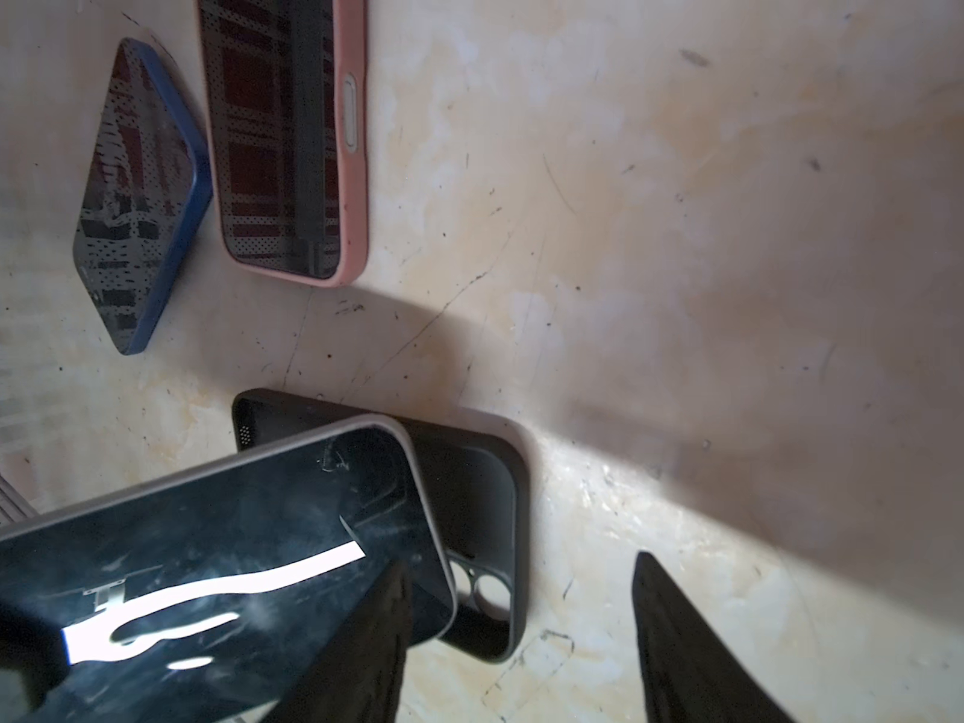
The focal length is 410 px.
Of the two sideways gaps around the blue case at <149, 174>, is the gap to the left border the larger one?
no
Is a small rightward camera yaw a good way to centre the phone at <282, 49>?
no
